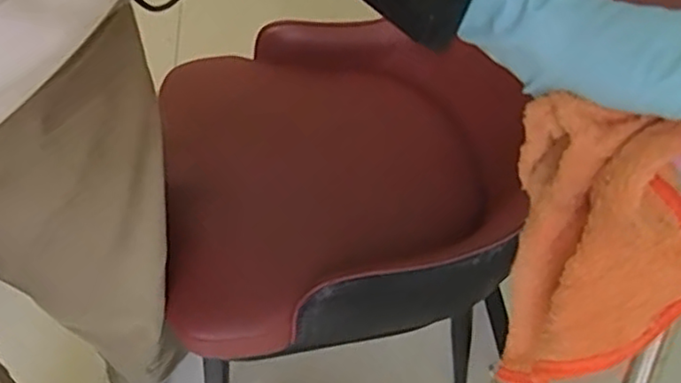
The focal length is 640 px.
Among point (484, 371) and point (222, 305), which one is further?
point (484, 371)

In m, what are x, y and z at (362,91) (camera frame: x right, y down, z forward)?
(0.034, -0.155, 0.986)

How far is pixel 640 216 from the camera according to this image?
11.30 inches

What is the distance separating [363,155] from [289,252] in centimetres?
18.8

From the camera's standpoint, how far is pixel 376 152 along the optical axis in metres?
0.966

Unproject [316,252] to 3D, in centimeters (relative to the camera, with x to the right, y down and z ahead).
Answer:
(-3.4, 8.5, 90.7)

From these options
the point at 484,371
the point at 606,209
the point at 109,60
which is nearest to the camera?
the point at 606,209

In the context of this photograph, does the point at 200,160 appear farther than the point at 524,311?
Yes

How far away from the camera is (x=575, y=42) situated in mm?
291

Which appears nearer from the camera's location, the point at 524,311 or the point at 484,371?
the point at 524,311

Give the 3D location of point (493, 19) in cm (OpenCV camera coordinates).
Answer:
(7.7, -8.6, 31.6)

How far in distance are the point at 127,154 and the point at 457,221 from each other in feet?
1.600

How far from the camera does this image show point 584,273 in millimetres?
309

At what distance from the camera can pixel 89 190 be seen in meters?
0.547

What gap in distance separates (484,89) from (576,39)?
595 mm

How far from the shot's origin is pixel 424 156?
942mm

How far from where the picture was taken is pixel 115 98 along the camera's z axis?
50.5 cm

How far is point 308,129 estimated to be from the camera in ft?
3.261

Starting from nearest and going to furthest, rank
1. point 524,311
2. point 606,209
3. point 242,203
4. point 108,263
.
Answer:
point 606,209 → point 524,311 → point 108,263 → point 242,203

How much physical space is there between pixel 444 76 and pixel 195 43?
384 mm

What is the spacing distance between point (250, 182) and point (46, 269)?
385 mm

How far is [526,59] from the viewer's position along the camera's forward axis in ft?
1.030

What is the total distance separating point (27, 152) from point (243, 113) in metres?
0.558
